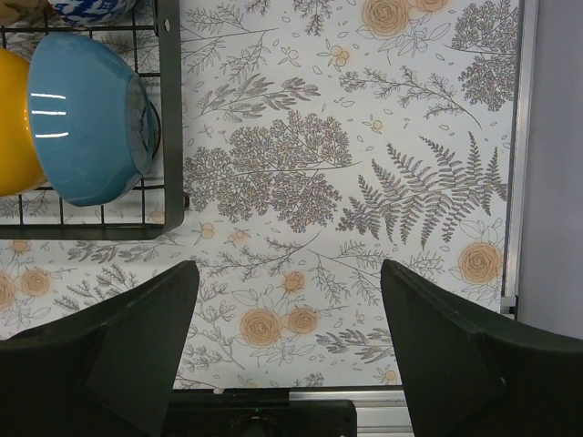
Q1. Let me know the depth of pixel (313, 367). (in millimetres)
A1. around 351 mm

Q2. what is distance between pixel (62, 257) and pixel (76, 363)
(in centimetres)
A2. around 32 cm

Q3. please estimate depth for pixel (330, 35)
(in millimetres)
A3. around 303 mm

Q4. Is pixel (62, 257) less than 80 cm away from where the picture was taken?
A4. yes

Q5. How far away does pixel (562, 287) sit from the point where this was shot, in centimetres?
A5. around 31 cm

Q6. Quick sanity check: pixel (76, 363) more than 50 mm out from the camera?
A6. yes

